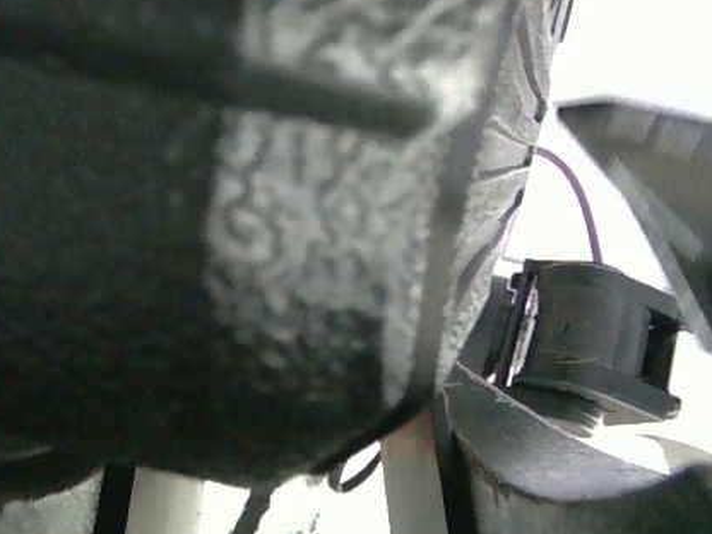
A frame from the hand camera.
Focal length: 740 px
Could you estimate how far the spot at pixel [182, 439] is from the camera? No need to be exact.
62 millimetres
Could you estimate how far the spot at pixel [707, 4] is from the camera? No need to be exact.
561 millimetres
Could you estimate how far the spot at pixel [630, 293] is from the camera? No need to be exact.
397 millimetres
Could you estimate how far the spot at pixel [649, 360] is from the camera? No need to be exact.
399 millimetres
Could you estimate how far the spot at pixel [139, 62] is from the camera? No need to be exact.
45 millimetres
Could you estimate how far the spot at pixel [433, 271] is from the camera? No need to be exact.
57 millimetres
